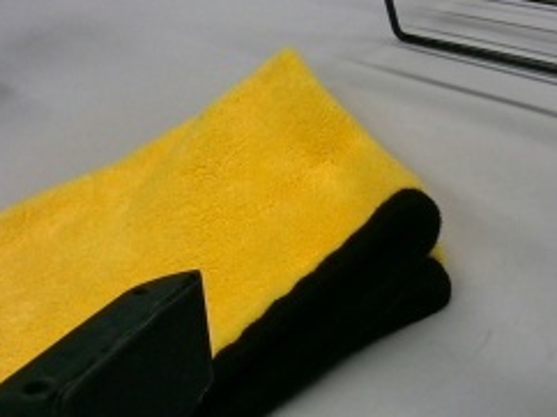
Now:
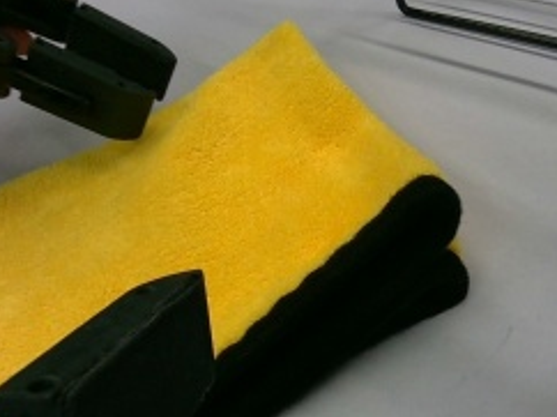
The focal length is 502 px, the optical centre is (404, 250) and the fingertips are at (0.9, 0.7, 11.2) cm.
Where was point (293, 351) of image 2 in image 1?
[286, 351]
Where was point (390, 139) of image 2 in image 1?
[379, 156]
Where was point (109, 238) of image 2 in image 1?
[119, 249]
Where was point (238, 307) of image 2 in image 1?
[235, 311]
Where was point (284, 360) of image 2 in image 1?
[277, 360]
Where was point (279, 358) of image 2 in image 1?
[273, 357]
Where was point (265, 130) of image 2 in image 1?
[266, 148]
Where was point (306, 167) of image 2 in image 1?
[303, 182]
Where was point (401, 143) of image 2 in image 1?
[389, 160]
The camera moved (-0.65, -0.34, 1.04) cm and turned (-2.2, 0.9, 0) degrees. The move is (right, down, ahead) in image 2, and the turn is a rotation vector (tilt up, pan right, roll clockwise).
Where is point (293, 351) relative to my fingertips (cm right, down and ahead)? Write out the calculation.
Same point in image 1: (286, 351)
Lens distortion: small
With the camera's turn undone = (286, 351) rotated by (2.2, -0.9, 0) degrees = (278, 331)
Shift in y = 331 - 351 = -20 px
Pixels from centre = 331 - 250 = 81 px
Depth = (focal length * move down - pixels from centre * move ahead) / shift = (502 * (-0.34) - 81 * 1.04) / (-20) = (-170.68 - 84.24) / (-20) = -254.92 / (-20) = 12.7 cm
Right of the camera = (x - centre x) * depth / focal length = (293 - 404) * 12.7 / 502 = -2.8 cm
Down from the camera = (y - centre y) * depth / focal length = (351 - 250) * 12.7 / 502 = 2.6 cm
Offset = (right, down, depth) - fingertips = (-2.8, 2.6, 12.7) - (0.9, 0.7, 11.2) = (-3.7, 1.9, 1.5) cm
Between the fingers? no
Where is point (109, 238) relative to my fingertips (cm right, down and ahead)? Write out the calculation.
Same point in image 1: (119, 249)
Lens distortion: small
With the camera's turn undone = (119, 249) rotated by (2.2, -0.9, 0) degrees = (108, 230)
Shift in y = 230 - 238 = -8 px, too small to triangulate
Depth: about 17.9 cm
Right of the camera = (x - centre x) * depth / focal length = (109 - 404) * 17.9 / 502 = -10.5 cm
Down from the camera = (y - centre y) * depth / focal length = (238 - 250) * 17.9 / 502 = -0.4 cm
Offset = (right, down, depth) - fingertips = (-10.5, -0.4, 17.9) - (0.9, 0.7, 11.2) = (-11.4, -1.1, 6.7) cm
Between the fingers? no
